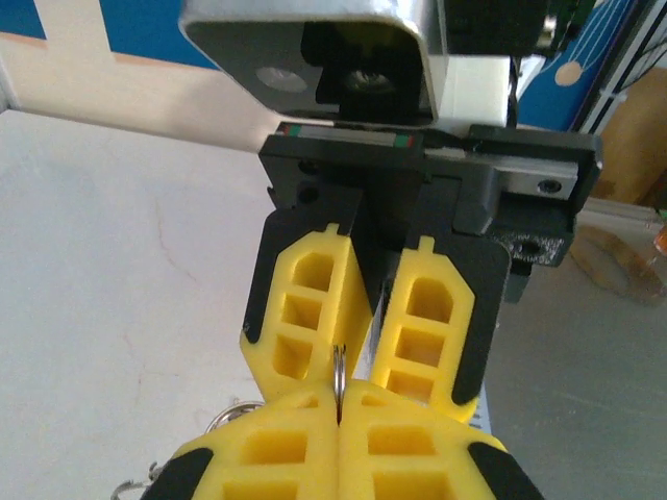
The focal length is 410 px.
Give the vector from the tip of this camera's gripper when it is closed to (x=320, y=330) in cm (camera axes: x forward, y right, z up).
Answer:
(1.4, -0.5, 1.4)

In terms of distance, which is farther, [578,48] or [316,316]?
[578,48]

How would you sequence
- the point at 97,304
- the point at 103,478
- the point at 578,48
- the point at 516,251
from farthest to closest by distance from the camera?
the point at 578,48 → the point at 97,304 → the point at 103,478 → the point at 516,251

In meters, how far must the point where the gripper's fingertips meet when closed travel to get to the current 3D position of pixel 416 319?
0.03

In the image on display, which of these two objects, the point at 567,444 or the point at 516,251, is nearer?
the point at 516,251

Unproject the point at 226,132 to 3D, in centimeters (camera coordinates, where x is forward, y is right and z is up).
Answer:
(75.1, -19.7, 21.4)

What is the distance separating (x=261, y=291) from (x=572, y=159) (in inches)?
3.61

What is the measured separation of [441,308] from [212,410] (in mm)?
349

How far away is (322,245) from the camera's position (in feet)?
0.37

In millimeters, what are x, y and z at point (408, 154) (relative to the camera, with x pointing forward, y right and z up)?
(114, 21, 26)

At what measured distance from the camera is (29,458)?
1.127ft

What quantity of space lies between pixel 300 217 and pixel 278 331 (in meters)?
0.03

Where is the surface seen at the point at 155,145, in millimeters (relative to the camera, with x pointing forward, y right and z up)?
(719, -314, 184)

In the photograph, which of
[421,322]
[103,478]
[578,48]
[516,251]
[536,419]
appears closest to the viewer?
[421,322]

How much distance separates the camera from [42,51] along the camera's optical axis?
702mm

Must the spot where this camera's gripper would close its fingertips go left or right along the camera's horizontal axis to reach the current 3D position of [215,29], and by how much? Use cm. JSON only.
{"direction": "left", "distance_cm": 2.4}

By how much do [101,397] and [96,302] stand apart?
0.12m

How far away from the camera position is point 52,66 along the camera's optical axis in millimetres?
718

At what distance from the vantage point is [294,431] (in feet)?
0.24

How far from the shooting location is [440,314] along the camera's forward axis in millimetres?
108

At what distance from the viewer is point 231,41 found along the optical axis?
0.259 ft

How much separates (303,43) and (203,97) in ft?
2.34

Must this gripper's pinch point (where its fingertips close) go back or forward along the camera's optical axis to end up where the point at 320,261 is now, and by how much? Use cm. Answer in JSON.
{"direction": "forward", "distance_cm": 2.1}

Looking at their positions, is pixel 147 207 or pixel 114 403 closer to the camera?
pixel 114 403

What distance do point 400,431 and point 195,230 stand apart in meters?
0.54

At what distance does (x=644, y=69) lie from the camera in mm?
565

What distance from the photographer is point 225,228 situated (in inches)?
22.96
